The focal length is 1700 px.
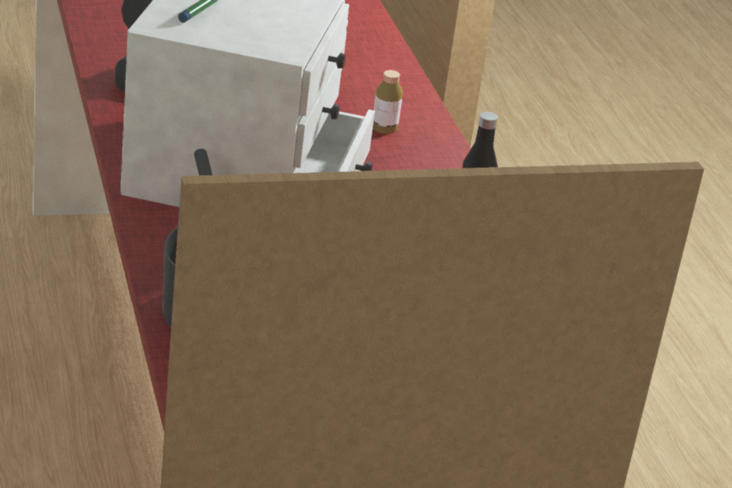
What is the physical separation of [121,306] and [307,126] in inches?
51.01

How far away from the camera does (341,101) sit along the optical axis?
3328mm

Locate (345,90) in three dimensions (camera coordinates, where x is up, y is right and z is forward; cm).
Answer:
(30.4, -4.1, 336.9)

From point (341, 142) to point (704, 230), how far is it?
5.815 feet

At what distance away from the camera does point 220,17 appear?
286.2 centimetres

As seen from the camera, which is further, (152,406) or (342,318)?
(152,406)

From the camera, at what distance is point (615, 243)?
2370 millimetres

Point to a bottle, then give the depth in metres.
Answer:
[387, 104], 3.200 metres

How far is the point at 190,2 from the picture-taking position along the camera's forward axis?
2897mm

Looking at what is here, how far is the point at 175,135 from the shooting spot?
2849 mm

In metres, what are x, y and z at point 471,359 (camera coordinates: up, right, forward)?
(-0.164, 0.150, 2.417)

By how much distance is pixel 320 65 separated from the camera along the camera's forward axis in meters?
2.84

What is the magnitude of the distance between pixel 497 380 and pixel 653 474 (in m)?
1.34

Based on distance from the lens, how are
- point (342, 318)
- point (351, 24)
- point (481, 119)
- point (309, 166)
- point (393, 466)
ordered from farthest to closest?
point (351, 24)
point (309, 166)
point (481, 119)
point (393, 466)
point (342, 318)

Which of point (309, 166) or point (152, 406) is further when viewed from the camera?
point (152, 406)

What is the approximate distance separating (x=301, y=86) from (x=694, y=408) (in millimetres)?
1564

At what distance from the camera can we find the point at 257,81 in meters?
2.77

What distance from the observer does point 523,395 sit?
247.9cm
